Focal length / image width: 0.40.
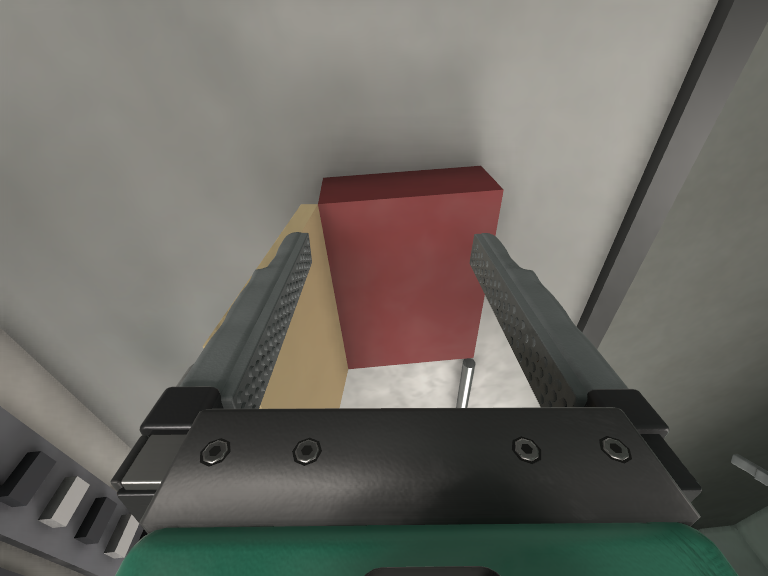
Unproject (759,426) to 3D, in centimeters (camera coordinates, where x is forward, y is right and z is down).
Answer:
(232.7, 263.8, 97.3)

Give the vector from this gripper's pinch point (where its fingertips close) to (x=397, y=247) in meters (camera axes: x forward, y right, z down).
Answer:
(0.087, 0.007, -0.011)

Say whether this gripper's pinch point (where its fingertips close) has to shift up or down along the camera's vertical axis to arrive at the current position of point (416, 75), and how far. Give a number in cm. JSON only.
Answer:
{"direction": "up", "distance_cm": 12.8}

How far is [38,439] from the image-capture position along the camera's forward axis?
354 mm

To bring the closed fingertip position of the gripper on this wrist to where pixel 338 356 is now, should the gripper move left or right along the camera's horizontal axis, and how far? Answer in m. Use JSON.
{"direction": "left", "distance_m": 0.045}

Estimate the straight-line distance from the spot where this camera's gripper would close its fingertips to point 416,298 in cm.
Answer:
12.7

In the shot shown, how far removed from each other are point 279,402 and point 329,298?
10.5 cm

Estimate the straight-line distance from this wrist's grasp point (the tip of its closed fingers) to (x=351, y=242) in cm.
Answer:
8.8

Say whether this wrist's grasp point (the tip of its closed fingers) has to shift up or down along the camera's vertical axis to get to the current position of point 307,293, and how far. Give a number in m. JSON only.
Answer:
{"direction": "down", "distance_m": 0.024}

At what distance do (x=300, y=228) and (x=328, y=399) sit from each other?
14.2cm

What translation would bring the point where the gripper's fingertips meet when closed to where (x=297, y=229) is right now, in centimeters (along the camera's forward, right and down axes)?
(3.4, -5.6, -1.5)

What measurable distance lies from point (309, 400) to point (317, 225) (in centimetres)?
11.8

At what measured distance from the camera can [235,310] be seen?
0.346ft

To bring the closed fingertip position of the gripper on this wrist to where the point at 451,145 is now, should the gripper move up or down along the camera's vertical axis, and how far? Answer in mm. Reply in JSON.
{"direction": "up", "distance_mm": 92}

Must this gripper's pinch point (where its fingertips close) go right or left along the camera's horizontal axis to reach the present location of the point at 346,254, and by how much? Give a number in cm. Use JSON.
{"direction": "left", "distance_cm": 3.3}

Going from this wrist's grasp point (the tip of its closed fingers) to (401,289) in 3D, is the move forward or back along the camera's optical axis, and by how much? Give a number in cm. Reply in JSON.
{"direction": "forward", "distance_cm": 11.3}

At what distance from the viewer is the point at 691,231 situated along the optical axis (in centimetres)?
125.6

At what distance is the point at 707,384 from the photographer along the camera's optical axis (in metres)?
1.935

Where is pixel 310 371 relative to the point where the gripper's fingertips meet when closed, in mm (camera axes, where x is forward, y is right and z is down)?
(54, -53, 76)

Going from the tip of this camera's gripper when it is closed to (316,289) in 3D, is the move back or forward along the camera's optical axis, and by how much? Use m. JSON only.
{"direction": "forward", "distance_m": 0.062}
